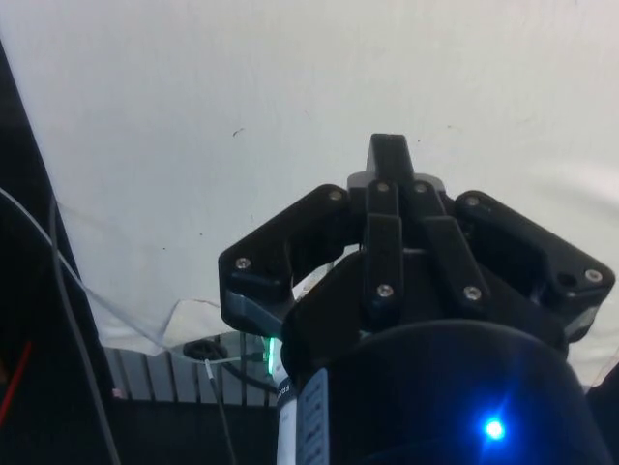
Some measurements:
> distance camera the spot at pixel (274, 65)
0.582m
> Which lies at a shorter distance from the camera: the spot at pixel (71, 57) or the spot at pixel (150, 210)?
the spot at pixel (71, 57)
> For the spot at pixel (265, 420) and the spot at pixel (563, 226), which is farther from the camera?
the spot at pixel (265, 420)
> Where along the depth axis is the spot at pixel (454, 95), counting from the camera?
0.601m
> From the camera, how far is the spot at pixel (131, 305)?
0.857m
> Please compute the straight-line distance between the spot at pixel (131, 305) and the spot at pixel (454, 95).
0.538m
